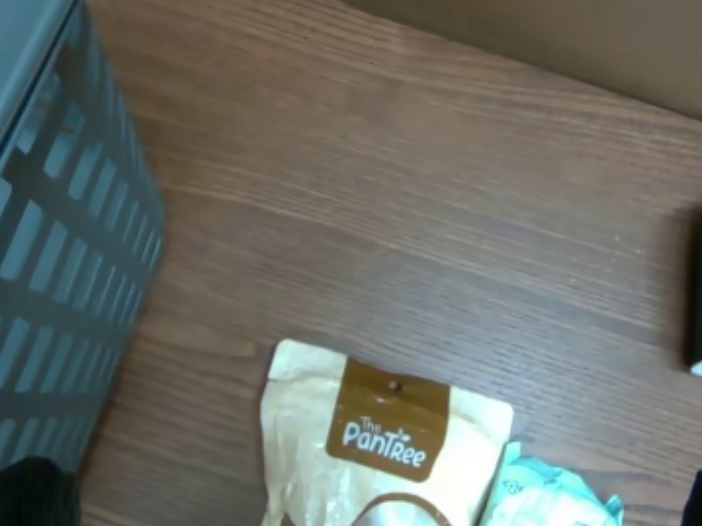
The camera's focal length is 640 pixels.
Operator: Which one is more distant from the lens: pixel [354, 425] or pixel [573, 83]?
Robot: pixel [573, 83]
Operator: the camera and pixel [49, 131] less than 41 centimetres apart? Answer yes or no.
Robot: yes
Operator: How far apart are pixel [644, 231] and pixel [519, 313] in real space, point to point, in centimeters?
Robot: 10.9 centimetres
Operator: Now determine: pixel [63, 73] or pixel [519, 313], which is farther from the camera?
Robot: pixel [519, 313]
Operator: How far away from the viewer does pixel [644, 231] sit, in centimeters?
Robot: 43.4 centimetres
Operator: I'd like the distance from the camera to pixel [554, 24]. Give it in centimeters.
Robot: 42.3 centimetres
Operator: Tell me how far it is between pixel [573, 83] and pixel [354, 425]. Give it in centimeters.
Robot: 29.2 centimetres
Operator: Give an estimate of the distance between pixel [63, 73] and pixel [554, 24]. Give it in centimeters.
Robot: 33.4 centimetres
